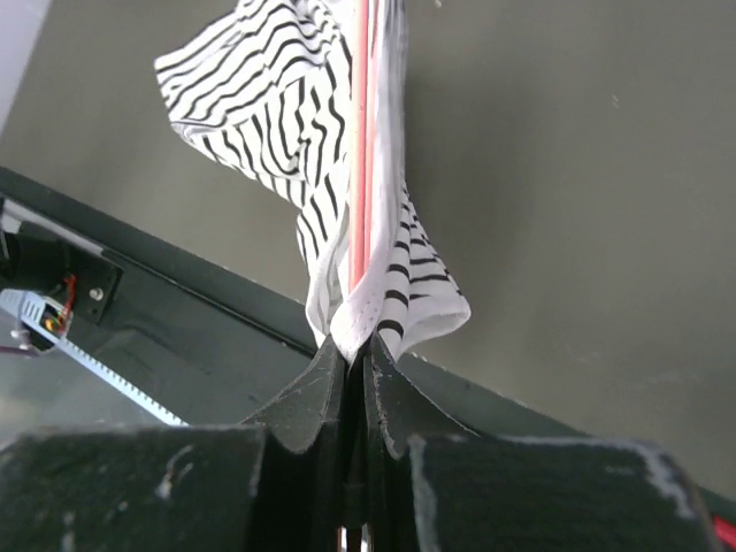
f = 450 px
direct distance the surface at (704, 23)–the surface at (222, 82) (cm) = 40.8
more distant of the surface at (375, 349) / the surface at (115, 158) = surface at (115, 158)
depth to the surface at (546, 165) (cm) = 35.0
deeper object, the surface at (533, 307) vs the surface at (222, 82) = surface at (222, 82)
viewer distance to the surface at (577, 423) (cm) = 32.0
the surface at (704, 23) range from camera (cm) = 32.2
